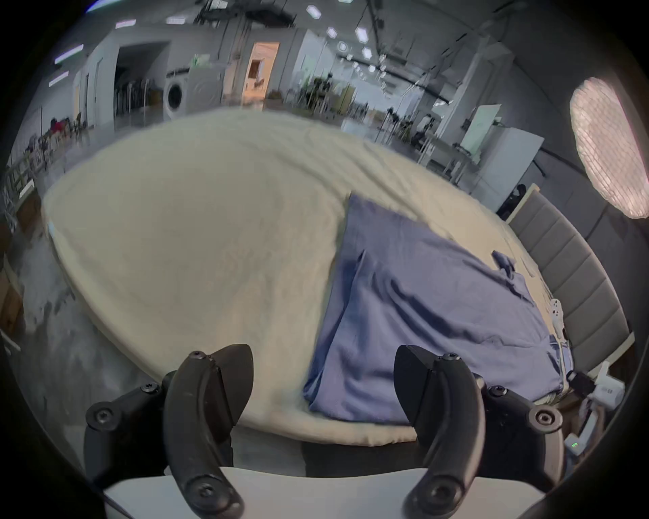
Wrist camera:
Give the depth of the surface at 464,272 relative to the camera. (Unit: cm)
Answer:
Around 29.1 cm
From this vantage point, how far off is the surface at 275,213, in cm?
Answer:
Around 24.8 cm
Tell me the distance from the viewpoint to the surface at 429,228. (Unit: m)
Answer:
Around 0.351 m
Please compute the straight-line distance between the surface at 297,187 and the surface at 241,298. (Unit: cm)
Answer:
Around 21.7 cm
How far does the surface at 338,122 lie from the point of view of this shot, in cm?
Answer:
Around 444.6 cm
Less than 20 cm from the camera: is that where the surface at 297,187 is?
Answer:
No
